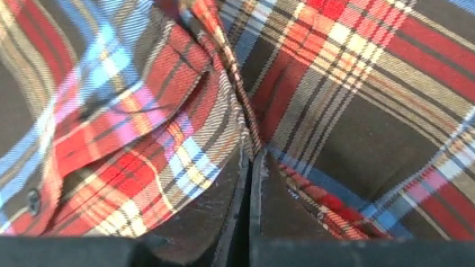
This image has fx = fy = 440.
Input: How far off is the plaid cloth at (406, 6) from the hand's fingertips in m?
Output: 0.085 m
